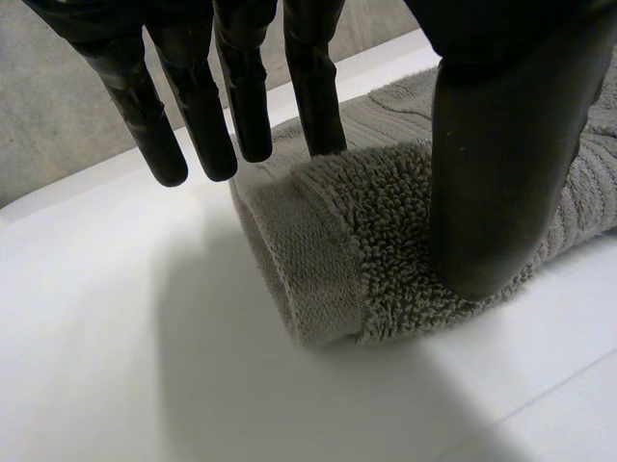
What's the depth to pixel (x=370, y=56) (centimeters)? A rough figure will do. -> 54 centimeters
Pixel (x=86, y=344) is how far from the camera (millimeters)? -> 214 millimeters
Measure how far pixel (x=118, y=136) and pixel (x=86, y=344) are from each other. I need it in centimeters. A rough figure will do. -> 39 centimeters
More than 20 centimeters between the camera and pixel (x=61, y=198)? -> yep
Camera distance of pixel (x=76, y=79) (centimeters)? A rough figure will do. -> 48 centimeters
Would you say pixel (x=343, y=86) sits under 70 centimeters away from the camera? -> yep
